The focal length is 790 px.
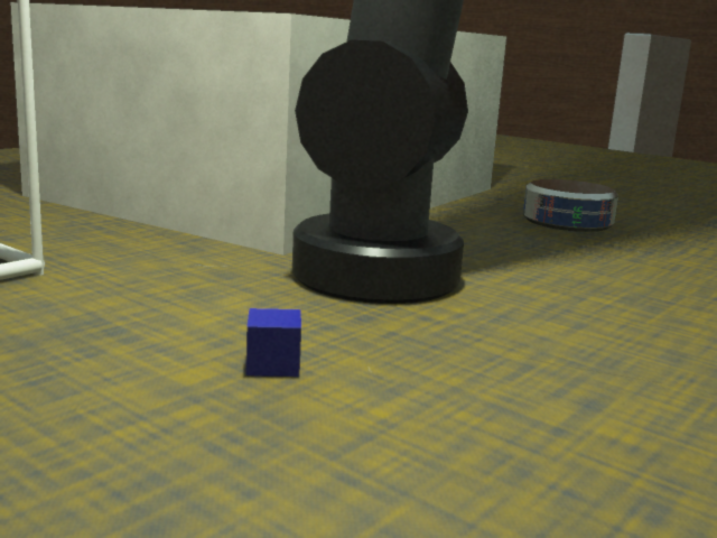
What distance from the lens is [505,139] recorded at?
1.442 m

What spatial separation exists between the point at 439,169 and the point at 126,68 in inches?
12.43

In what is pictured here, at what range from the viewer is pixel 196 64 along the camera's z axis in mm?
588

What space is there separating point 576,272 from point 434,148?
0.576 feet

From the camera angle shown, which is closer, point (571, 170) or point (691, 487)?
point (691, 487)

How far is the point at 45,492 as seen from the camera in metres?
0.269

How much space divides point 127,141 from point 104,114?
0.105 feet

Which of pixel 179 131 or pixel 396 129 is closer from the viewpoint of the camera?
pixel 396 129

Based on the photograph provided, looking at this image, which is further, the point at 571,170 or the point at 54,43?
the point at 571,170

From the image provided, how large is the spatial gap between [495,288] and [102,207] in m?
0.350

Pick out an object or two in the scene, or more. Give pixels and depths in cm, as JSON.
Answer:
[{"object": "can", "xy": [570, 205], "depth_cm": 71.0}, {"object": "block", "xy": [273, 342], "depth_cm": 36.7}]

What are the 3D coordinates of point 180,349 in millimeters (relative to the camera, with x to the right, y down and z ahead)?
(-90, 40, 398)

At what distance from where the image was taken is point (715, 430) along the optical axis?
34.4 cm

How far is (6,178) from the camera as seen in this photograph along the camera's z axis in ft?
2.637

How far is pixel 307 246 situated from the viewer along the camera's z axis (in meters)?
0.495

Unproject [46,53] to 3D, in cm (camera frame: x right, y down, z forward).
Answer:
(-26.6, -18.4, 67.2)

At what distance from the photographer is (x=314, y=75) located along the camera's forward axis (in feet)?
1.533

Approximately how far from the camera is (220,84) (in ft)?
1.903
